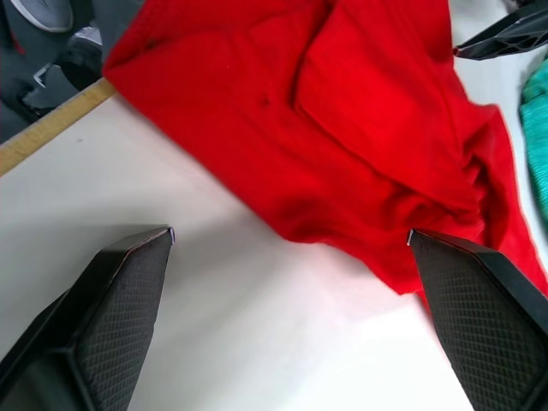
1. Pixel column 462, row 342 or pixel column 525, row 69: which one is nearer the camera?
pixel column 462, row 342
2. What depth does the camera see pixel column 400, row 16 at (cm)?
~18 centimetres
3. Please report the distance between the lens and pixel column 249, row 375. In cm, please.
~11 centimetres
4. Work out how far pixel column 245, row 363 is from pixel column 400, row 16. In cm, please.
~19 centimetres
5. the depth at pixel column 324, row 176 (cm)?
~13 centimetres
